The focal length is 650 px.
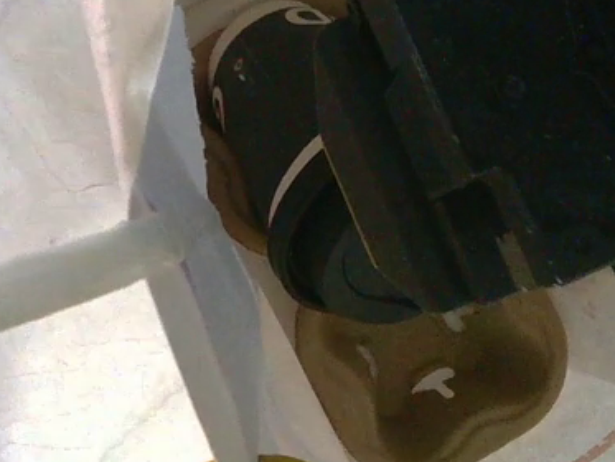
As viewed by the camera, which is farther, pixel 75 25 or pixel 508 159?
pixel 75 25

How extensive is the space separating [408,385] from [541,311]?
0.07m

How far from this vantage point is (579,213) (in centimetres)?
9.5

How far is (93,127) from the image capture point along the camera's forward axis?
33.4 centimetres

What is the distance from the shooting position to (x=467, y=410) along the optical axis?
288 millimetres

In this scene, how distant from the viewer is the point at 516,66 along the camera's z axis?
9.6cm

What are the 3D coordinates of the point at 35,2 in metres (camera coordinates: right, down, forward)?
(-0.147, -0.123, 0.340)

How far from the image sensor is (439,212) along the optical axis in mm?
120

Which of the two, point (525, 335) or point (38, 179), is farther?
point (38, 179)

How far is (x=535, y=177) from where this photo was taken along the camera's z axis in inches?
3.75

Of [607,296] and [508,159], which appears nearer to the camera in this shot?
[508,159]

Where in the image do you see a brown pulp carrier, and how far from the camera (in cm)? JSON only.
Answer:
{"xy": [460, 395], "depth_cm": 29.2}

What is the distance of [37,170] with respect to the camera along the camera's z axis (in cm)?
33.1

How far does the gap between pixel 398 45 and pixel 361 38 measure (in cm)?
2.4

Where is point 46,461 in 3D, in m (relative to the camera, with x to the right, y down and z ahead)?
(-0.133, 0.117, 0.316)

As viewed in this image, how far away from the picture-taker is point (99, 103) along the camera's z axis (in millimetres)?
335

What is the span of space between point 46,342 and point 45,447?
0.05 m

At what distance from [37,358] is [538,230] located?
0.29 m
